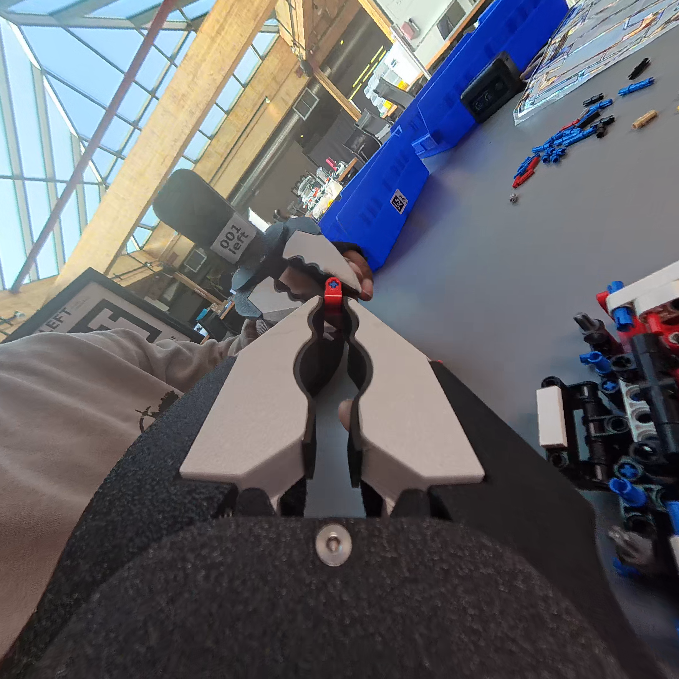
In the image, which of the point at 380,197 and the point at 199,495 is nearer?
the point at 199,495

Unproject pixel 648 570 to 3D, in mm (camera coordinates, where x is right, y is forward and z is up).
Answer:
(81, 85, -60)

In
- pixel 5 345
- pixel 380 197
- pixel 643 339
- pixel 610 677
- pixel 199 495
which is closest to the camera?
pixel 610 677

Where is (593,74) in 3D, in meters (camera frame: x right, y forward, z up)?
(0.257, 0.305, 0.269)

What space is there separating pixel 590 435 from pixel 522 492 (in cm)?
7.7

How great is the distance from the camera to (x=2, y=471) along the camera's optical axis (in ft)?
0.674

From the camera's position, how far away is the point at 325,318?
140mm

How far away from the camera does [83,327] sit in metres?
0.696

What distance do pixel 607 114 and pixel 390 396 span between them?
1.098ft

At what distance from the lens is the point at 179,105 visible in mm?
4417

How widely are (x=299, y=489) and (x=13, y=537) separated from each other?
17.5 centimetres

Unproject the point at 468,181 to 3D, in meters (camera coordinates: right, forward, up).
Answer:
(0.173, 0.408, 0.214)

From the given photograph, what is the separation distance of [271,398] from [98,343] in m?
0.381

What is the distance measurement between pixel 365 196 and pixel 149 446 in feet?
1.556

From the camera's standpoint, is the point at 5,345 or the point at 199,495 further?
the point at 5,345

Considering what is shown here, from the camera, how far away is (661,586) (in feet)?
0.306

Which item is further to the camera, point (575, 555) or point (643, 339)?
point (643, 339)

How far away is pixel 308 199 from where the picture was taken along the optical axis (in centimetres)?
462.1

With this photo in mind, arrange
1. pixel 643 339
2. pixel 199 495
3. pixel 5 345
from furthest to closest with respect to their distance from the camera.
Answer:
pixel 5 345 > pixel 643 339 > pixel 199 495

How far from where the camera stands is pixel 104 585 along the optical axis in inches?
1.88

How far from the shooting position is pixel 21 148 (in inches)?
177.19

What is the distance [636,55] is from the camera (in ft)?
0.882

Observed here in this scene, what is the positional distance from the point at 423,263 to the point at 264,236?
0.618 feet
